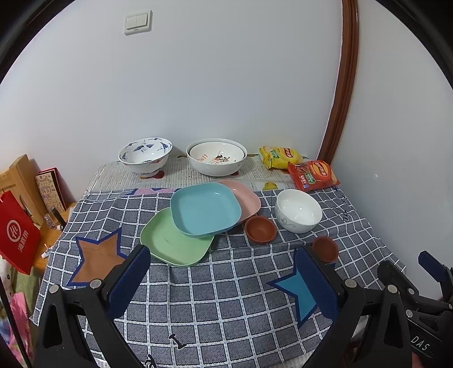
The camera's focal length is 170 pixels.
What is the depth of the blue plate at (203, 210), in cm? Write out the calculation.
True size ≈ 14.4 cm
Edges: (172, 217), (238, 202)
Size in pixels = √((238 − 172)² + (217 − 202)²) = 68 px
Distance = focal length × true size ÷ size in pixels = 170 × 14.4 ÷ 68 = 36.0 cm
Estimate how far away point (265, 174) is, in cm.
58.8
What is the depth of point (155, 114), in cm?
53.2
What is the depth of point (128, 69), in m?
0.40
